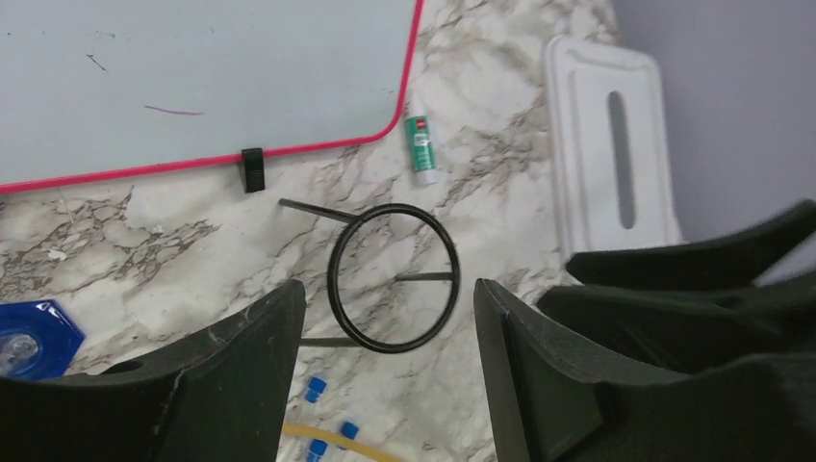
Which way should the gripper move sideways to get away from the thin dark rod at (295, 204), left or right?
right

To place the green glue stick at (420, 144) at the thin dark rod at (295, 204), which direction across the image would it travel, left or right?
left

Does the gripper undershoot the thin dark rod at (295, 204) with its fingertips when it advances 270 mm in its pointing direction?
no

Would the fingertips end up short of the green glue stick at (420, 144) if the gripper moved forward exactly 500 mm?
no

